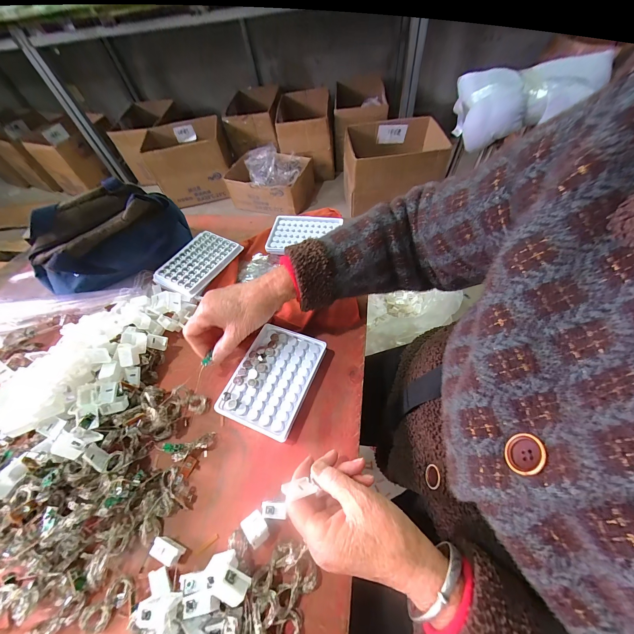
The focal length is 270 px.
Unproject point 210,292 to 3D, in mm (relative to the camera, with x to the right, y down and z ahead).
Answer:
(-128, -29, 329)

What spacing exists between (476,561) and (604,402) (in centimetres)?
15.6

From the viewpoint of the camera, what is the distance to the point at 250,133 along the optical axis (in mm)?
1333

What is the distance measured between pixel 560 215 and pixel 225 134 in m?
1.575

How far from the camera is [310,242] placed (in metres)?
0.332

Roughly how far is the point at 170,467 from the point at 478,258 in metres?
0.400

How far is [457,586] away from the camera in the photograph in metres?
0.192

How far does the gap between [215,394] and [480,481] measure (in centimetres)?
30.0

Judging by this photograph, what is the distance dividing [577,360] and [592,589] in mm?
127

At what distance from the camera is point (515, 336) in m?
0.179

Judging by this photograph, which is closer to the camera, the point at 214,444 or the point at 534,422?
the point at 534,422

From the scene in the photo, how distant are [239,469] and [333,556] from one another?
0.147 m

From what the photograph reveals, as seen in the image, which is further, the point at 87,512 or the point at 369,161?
the point at 369,161

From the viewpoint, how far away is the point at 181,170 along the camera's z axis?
136.4cm

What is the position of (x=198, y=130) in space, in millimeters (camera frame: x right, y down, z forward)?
(-582, -914, 1337)

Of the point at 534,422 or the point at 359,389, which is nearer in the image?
the point at 534,422

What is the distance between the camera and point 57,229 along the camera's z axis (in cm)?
41.8

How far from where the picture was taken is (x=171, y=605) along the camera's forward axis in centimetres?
21.8

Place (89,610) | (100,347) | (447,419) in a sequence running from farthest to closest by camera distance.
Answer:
(100,347)
(89,610)
(447,419)

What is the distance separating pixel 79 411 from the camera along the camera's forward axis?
12.29 inches

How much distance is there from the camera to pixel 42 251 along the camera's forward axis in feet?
1.402

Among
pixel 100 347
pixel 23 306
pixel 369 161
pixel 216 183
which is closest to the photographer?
pixel 100 347

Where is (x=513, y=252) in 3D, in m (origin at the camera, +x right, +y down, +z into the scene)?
(0.133, -0.044, 0.185)
